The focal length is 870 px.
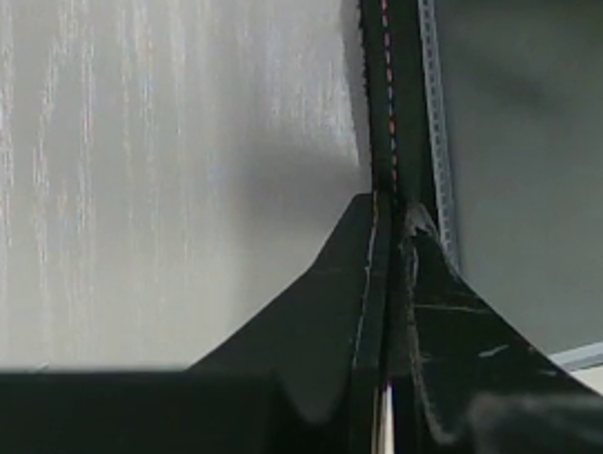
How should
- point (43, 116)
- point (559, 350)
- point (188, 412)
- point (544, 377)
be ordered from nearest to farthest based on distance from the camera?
point (188, 412) → point (544, 377) → point (43, 116) → point (559, 350)

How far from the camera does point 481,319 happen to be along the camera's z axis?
9.3cm

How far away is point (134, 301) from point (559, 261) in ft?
0.240

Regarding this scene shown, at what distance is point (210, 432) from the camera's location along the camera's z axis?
3.5 cm

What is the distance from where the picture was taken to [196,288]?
149 mm

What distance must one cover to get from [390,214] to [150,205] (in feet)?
0.126

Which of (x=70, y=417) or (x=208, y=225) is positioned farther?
(x=208, y=225)

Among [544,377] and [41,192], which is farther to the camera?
[41,192]

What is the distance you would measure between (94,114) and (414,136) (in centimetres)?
5.1

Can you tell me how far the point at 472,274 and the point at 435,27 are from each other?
0.143ft

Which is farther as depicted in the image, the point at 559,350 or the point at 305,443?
the point at 559,350

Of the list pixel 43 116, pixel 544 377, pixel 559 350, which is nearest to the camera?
pixel 544 377

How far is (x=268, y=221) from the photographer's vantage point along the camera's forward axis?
5.80 inches

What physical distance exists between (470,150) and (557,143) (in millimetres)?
16

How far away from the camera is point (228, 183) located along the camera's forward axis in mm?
144

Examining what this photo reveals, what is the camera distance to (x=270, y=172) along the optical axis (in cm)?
14.4

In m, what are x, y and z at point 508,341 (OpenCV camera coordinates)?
(0.021, 0.011, 0.088)

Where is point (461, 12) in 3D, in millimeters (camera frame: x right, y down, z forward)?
(26, -35, 136)

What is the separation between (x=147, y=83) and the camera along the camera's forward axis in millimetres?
135

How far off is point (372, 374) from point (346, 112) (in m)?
0.071

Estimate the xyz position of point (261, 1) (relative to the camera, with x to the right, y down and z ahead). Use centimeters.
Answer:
(-0.6, -3.6, 13.5)

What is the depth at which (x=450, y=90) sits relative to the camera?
0.140m

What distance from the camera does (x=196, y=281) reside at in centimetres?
14.8
